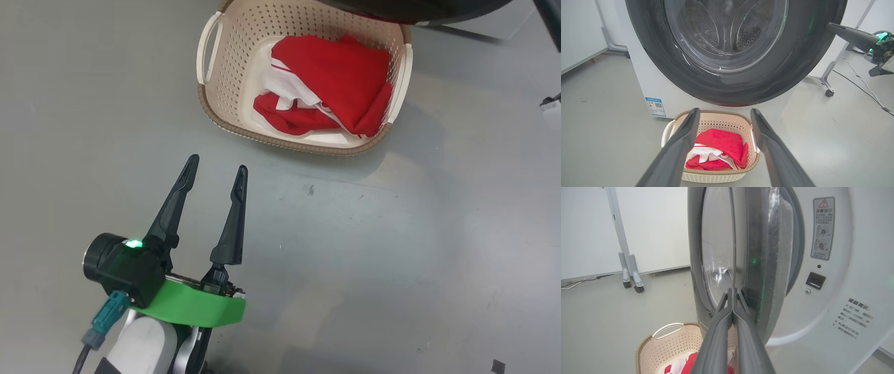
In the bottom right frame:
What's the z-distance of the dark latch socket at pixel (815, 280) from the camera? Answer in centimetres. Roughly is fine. 15 cm
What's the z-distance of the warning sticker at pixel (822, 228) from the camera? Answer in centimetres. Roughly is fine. 13 cm
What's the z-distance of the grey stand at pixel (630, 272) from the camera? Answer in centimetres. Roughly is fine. 94 cm
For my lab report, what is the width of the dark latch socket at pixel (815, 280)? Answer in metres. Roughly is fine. 0.02 m
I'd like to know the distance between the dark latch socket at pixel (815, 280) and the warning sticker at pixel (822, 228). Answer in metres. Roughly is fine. 0.06 m
